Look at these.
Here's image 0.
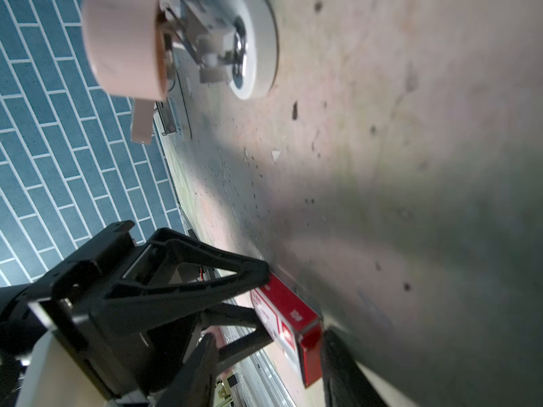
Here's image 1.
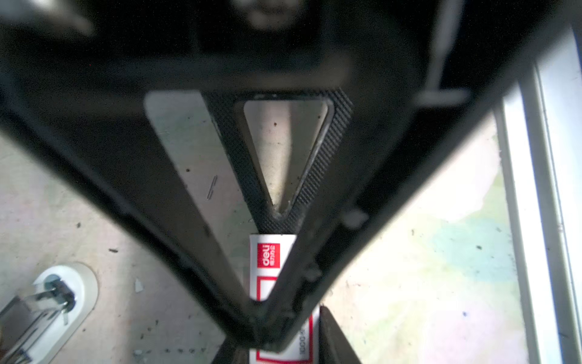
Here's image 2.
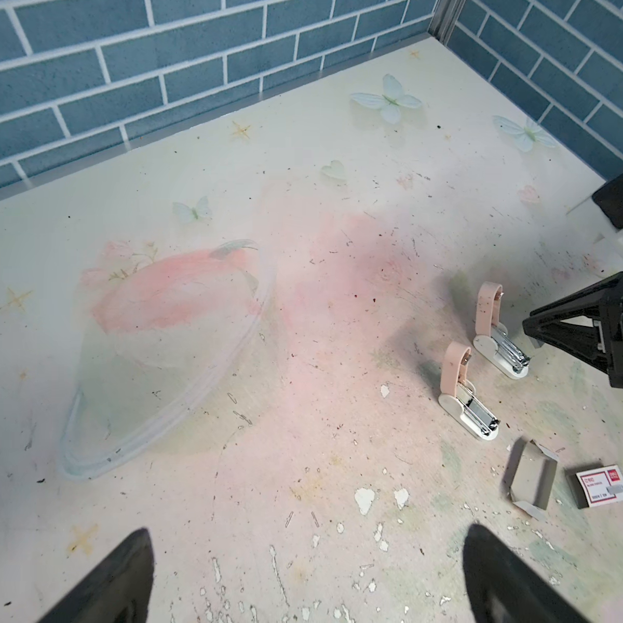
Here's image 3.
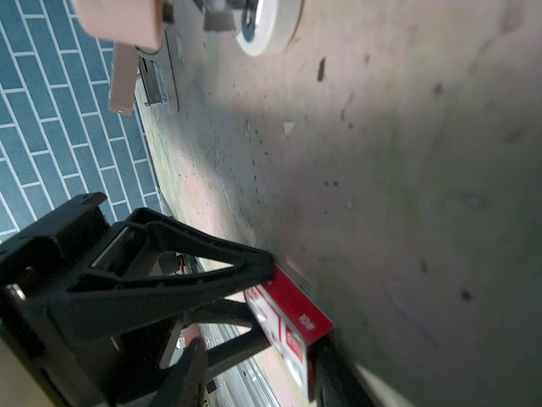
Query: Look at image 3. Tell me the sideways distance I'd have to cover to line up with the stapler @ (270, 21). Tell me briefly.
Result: For the stapler @ (270, 21): 5 mm right.
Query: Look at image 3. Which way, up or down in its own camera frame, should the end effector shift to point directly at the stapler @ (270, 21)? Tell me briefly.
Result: Move up in the image.
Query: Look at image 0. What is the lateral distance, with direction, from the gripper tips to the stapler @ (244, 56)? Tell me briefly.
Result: 5 mm left, more or less.
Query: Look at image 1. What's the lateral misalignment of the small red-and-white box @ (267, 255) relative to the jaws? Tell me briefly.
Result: Around 6 mm left.
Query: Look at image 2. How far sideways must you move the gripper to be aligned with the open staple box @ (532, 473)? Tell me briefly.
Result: For the open staple box @ (532, 473): 231 mm right.
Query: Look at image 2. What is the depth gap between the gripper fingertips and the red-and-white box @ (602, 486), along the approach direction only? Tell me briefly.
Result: About 183 mm along the axis.
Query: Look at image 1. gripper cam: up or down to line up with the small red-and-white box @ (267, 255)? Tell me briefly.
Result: In the picture, up.
